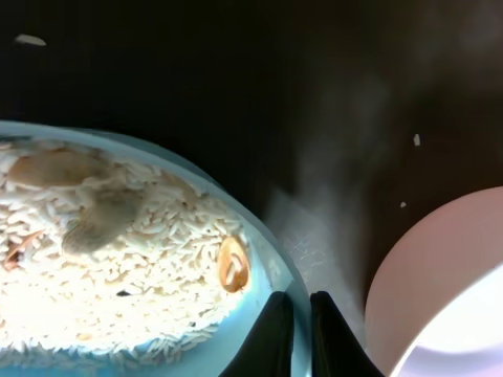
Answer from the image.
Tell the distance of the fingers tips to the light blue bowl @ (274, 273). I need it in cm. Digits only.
1.4
